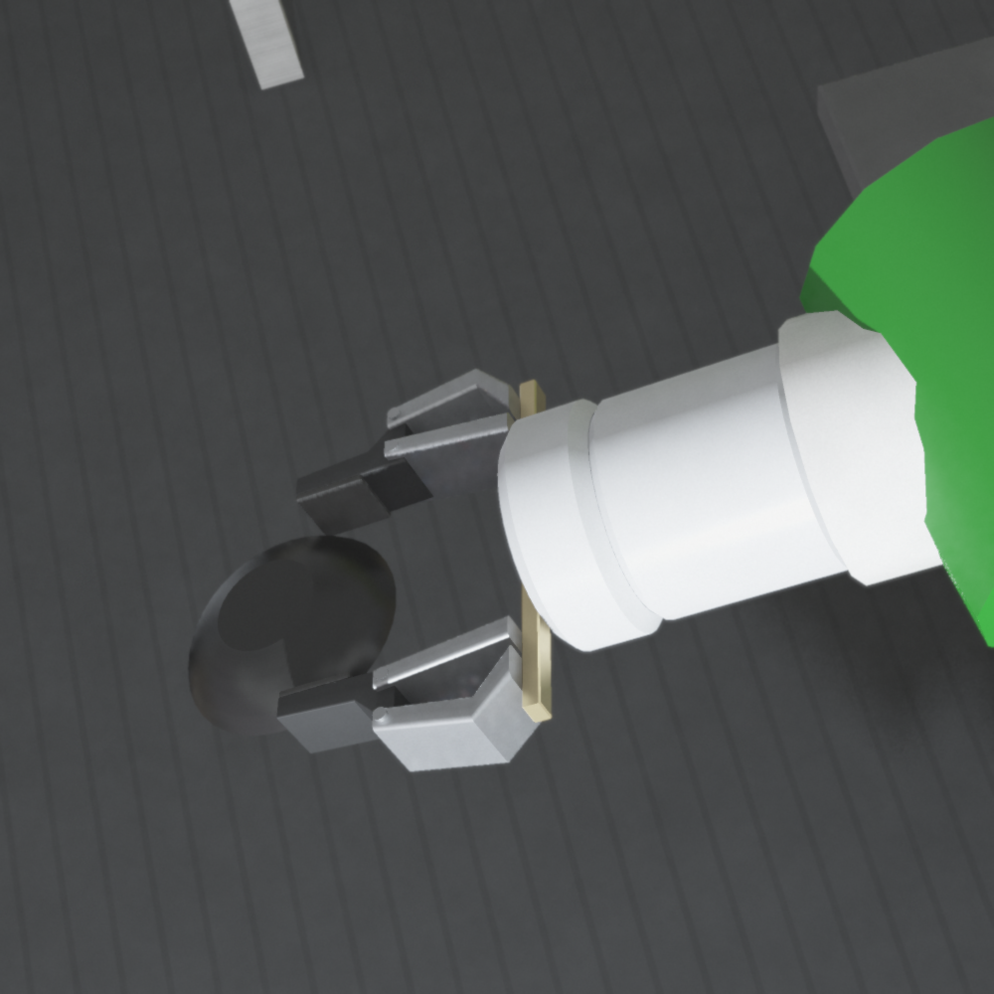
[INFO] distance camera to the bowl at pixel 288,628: 2.2 ft
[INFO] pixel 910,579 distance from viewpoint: 5.8 ft
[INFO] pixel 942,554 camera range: 1.9 ft
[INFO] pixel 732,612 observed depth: 5.8 ft
